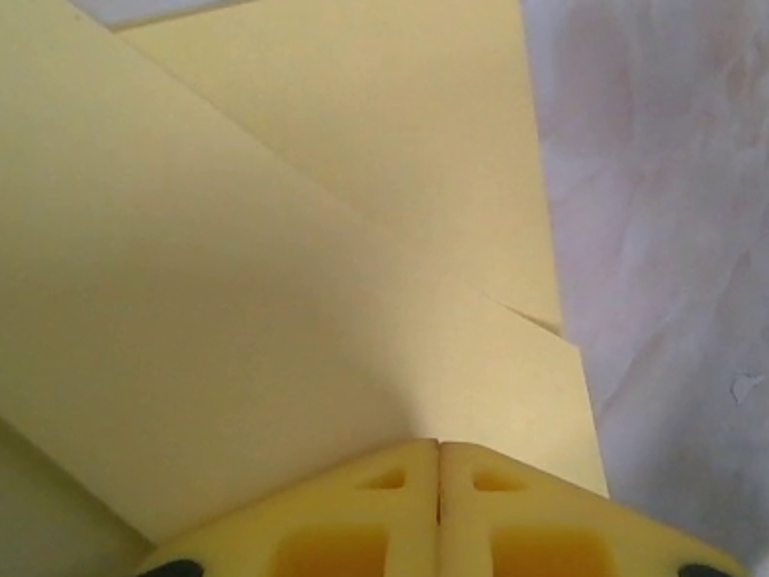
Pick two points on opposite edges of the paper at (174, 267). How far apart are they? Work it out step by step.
True size ≈ 3.3 cm
Edge pixels: (46, 453), (259, 146)
Apparent size = √((259 − 46)² + (453 − 146)²) = 374 px
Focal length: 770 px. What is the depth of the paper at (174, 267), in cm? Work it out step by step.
Distance from the camera = focal length × true size / apparent size = 770 × 3.3 / 374 = 6.8 cm
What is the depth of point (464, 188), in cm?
9.8
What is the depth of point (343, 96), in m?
0.08
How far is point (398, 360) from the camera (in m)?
0.09
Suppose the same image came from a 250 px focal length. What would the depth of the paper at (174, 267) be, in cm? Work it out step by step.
Distance from the camera = focal length × true size / apparent size = 250 × 3.3 / 374 = 2.2 cm
